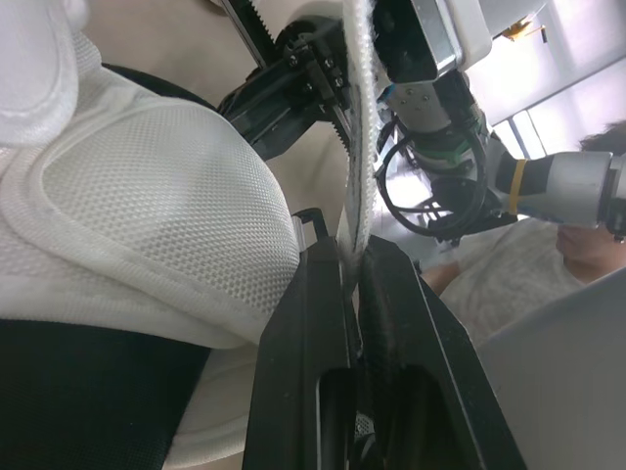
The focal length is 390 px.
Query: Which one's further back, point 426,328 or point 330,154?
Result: Point 330,154.
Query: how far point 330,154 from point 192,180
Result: Around 10.5 inches.
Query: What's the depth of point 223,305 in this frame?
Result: Around 3.1 inches.
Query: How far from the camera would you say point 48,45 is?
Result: Around 2.8 inches.
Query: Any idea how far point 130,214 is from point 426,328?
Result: Around 2.4 inches.
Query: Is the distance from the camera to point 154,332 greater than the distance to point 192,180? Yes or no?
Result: No.
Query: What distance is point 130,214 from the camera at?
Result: Around 3.1 inches.
